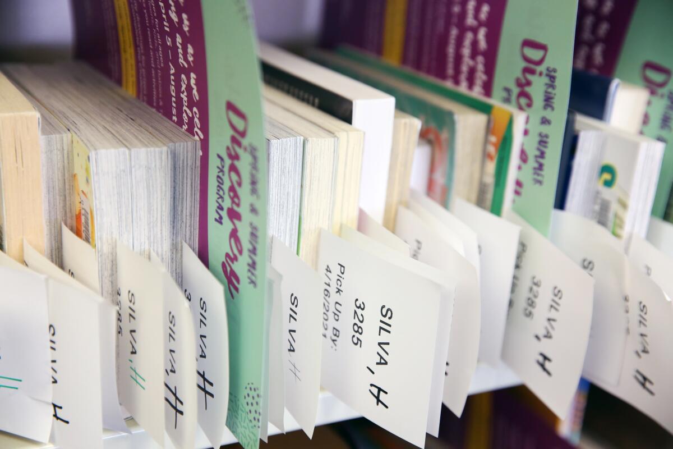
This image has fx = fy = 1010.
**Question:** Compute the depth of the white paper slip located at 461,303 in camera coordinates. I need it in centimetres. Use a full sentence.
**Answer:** The scene depth at the white paper slip located at 461,303 is 43.3 cm.

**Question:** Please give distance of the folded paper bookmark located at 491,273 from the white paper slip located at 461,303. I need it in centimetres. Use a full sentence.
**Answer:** Measured in 3D, the distance from the folded paper bookmark located at 491,273 to the white paper slip located at 461,303 is 4.1 cm.

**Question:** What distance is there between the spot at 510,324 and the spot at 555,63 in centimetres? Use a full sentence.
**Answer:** The direct distance between the spot at 510,324 and the spot at 555,63 works out to 12.7 cm.

